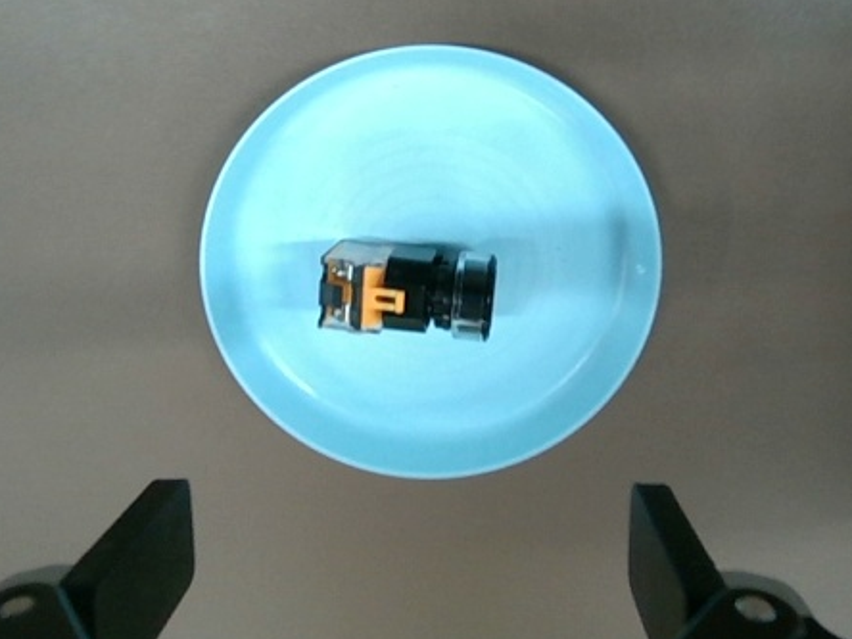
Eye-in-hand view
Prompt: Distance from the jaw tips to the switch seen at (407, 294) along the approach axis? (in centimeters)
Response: It's 12.0 centimeters.

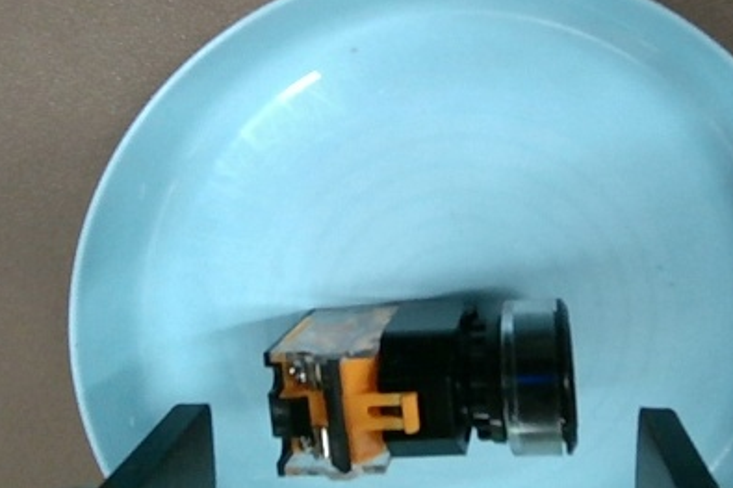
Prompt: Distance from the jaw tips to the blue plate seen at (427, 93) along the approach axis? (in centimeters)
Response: It's 1.6 centimeters.

